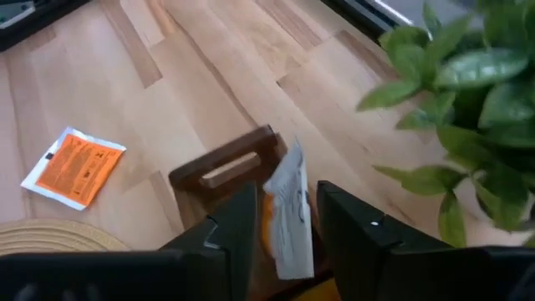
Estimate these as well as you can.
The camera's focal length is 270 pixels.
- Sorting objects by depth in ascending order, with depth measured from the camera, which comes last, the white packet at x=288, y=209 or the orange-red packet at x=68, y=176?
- the orange-red packet
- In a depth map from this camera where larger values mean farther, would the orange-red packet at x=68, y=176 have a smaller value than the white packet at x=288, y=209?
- no
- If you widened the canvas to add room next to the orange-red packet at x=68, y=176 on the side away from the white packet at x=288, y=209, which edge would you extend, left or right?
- left
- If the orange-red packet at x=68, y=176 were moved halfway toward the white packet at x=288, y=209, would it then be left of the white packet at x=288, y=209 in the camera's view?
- yes
